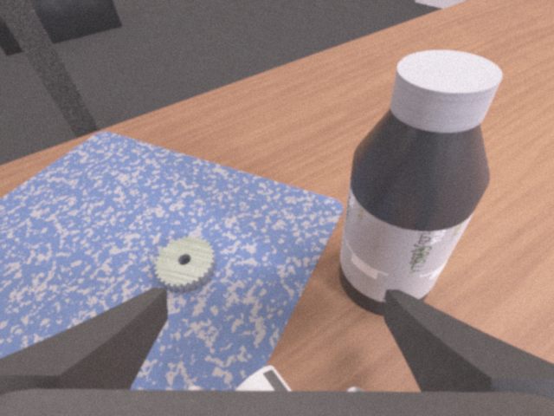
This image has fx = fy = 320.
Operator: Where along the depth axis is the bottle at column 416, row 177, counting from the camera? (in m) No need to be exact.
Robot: 0.11 m
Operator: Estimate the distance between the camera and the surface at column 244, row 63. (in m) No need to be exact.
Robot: 1.95 m
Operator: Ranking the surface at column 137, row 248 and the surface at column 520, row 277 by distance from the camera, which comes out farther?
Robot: the surface at column 137, row 248
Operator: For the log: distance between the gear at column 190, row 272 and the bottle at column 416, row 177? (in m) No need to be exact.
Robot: 0.13 m
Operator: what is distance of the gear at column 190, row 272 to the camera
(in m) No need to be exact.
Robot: 0.19 m
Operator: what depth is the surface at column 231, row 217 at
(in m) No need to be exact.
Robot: 0.23 m
